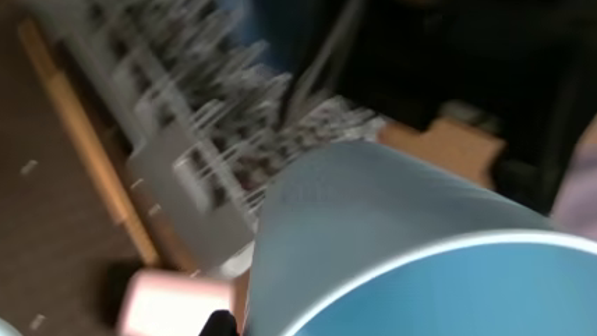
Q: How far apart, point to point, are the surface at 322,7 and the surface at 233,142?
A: I'd say 0.434 meters.
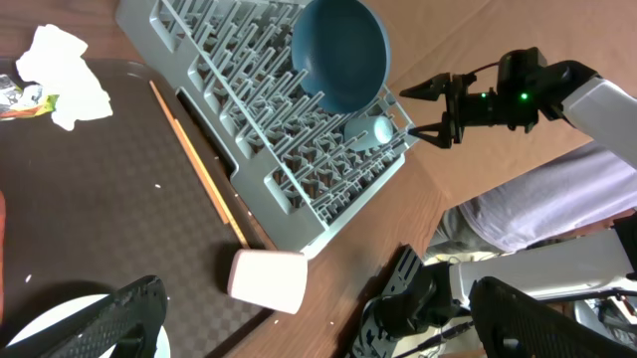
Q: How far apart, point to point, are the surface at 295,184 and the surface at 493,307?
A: I'd say 0.360 meters.
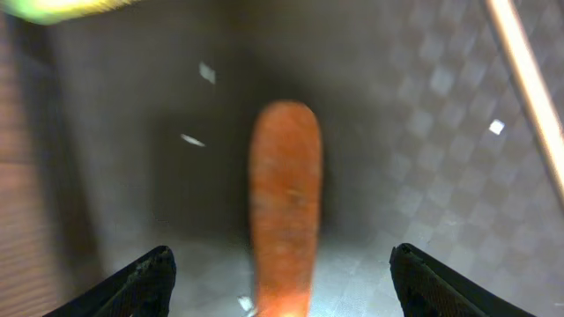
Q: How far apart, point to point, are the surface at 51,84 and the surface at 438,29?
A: I'd say 0.194 meters.
